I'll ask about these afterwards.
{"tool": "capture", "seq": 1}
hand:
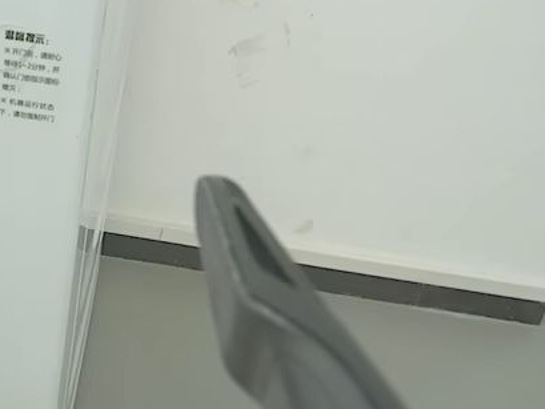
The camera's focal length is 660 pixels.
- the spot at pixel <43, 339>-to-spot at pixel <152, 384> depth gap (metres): 0.45
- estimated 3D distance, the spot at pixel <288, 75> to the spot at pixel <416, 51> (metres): 0.16
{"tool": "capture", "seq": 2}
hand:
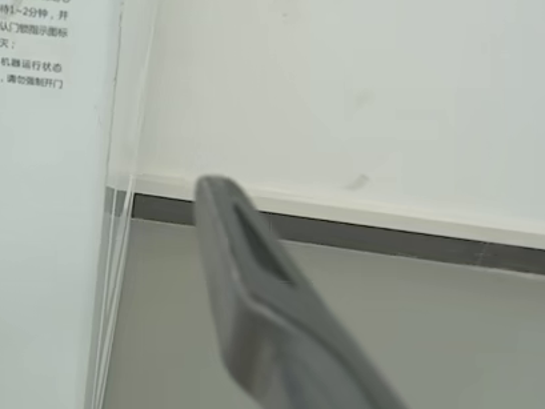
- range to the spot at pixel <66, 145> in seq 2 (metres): 0.25
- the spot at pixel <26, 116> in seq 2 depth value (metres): 0.24
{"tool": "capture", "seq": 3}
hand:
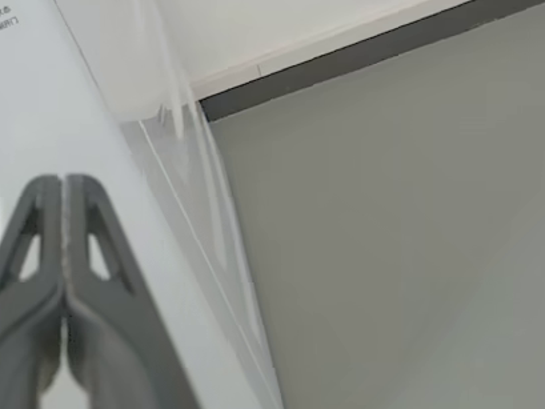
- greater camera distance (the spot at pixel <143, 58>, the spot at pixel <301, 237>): spot at pixel <301, 237>
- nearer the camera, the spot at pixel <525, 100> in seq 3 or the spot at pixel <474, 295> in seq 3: spot at pixel <474, 295> in seq 3
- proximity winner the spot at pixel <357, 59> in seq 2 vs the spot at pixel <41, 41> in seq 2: spot at pixel <41, 41> in seq 2
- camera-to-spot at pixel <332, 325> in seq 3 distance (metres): 0.73
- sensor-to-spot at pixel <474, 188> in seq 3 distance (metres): 0.82
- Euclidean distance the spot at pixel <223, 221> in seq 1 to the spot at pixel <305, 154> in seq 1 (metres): 0.91
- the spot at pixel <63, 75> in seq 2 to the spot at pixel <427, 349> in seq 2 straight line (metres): 0.74
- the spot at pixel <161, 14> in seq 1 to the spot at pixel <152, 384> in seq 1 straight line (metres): 0.49
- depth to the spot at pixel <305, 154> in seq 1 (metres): 1.01
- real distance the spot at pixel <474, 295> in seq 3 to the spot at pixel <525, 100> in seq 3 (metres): 0.30
